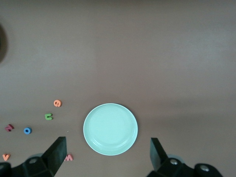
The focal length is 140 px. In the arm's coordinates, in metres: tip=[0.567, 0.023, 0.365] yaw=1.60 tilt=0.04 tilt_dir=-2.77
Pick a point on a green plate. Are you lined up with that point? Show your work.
Green plate: pixel (111, 129)
Spot straight below the gripper: (116, 97)
Gap right in the picture ≈ -0.022 m
Gap up in the picture ≈ -0.120 m
Picture right, in the arm's axes = (cos(yaw), sin(yaw)) = (cos(1.60), sin(1.60)) = (-0.029, 1.000)
Picture up, in the arm's axes = (-sin(yaw), cos(yaw)) = (-1.000, -0.029)
Move = gap right · picture right + gap up · picture up = -0.022 · (-0.029, 1.000) + (-0.120) · (-1.000, -0.029) = (0.121, -0.019) m
New position = tip + move = (0.567, 0.023) + (0.121, -0.019) = (0.688, 0.004) m
Distance to move = √(0.121² + (-0.019)²) = 0.122 m
Lined up (within 0.02 m)? 0.122 ≥ 0.02, so no
